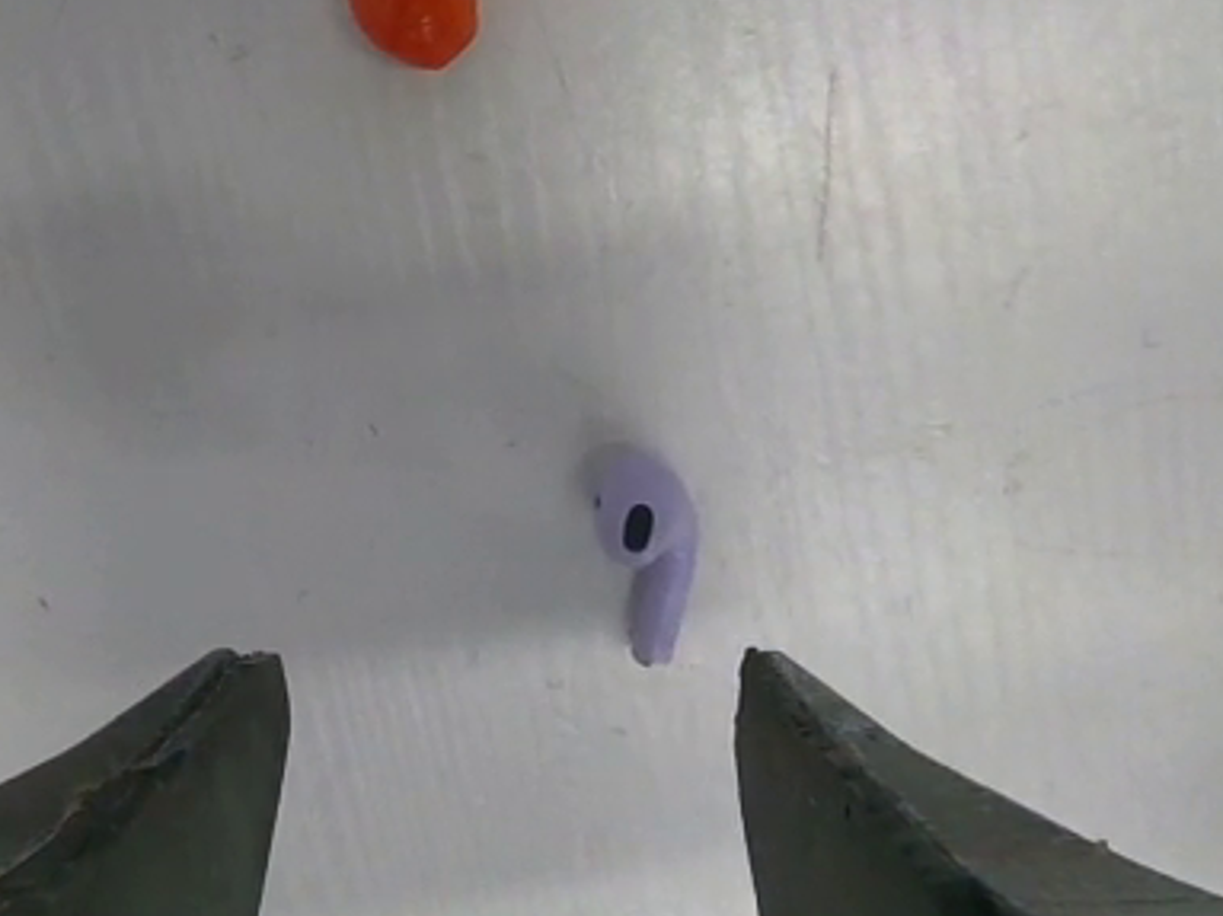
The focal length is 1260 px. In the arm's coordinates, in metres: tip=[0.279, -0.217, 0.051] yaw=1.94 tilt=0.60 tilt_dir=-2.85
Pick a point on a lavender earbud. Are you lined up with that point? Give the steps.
Lavender earbud: pixel (646, 518)
Spot straight below the gripper: (495, 583)
Gap right in the picture: about 0.021 m
Gap up in the picture: about 0.011 m
Picture right, in the arm's axes = (cos(yaw), sin(yaw)) = (cos(1.94), sin(1.94)) = (-0.361, 0.933)
Picture up, in the arm's axes = (-sin(yaw), cos(yaw)) = (-0.933, -0.361)
Move = gap right * picture right + gap up * picture up = 0.021 * (-0.361, 0.933) + 0.011 * (-0.933, -0.361) = (-0.018, 0.016) m
Target = tip + move = (0.279, -0.217) + (-0.018, 0.016) = (0.261, -0.201) m
Length of the move = sqrt((-0.018)^2 + 0.016^2) = 0.024 m
Lined up (within 0.02 m)? 0.024 >= 0.02, so no
